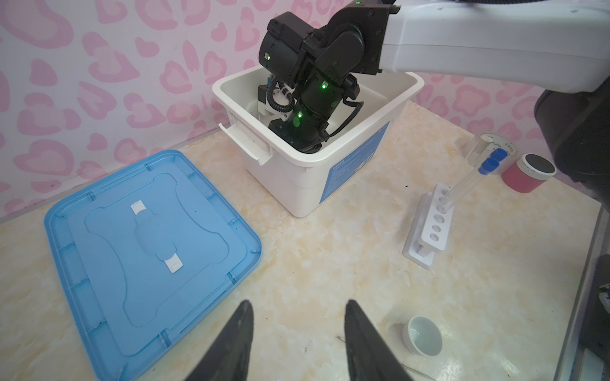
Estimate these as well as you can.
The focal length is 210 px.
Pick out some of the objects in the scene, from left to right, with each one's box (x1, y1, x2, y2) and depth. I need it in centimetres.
blue plastic lid: [45, 150, 262, 380], 34.8 cm
small white cup: [402, 316, 443, 357], 29.7 cm
white test tube rack: [403, 183, 453, 270], 34.3 cm
plastic test tube: [437, 157, 499, 214], 30.6 cm
blue plastic lid: [478, 157, 499, 175], 28.1 cm
blue plastic lid: [490, 148, 508, 162], 29.0 cm
pink jar: [502, 153, 557, 193], 44.6 cm

